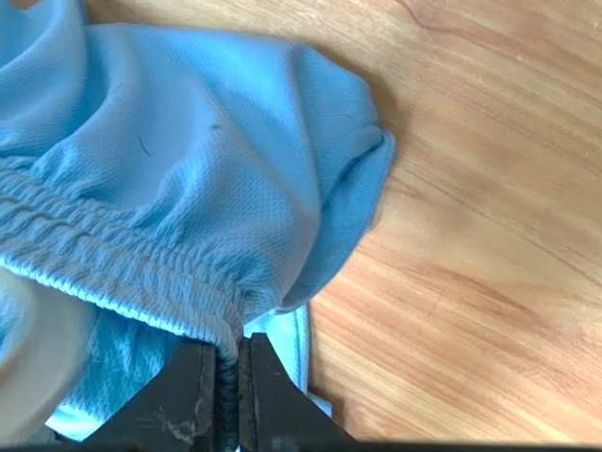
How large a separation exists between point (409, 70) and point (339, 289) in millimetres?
102

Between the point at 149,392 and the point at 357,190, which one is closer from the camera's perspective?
the point at 149,392

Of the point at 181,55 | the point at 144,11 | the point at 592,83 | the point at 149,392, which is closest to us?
the point at 149,392

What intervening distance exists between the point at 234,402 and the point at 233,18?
0.711ft

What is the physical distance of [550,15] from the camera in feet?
0.772

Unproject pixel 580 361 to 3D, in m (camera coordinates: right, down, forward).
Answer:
(0.114, 0.056, 0.261)

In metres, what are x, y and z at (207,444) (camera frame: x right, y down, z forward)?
(-0.013, 0.029, 0.080)

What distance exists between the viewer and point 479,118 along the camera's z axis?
0.253 metres

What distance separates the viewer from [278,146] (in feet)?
0.761

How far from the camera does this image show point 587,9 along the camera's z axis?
231mm

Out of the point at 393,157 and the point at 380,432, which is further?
the point at 380,432

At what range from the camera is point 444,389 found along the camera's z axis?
0.942 feet

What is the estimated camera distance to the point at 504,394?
27.7 centimetres

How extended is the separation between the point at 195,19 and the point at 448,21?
4.41 inches

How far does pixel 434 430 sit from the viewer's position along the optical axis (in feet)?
0.964

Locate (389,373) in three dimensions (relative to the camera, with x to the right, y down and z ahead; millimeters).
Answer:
(41, 71, 296)

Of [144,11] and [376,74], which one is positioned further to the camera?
[144,11]

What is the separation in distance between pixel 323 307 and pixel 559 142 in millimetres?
124

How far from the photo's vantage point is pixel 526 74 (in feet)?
0.796

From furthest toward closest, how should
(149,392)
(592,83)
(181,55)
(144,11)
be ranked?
(144,11) > (181,55) > (592,83) > (149,392)

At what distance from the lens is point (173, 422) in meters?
0.085
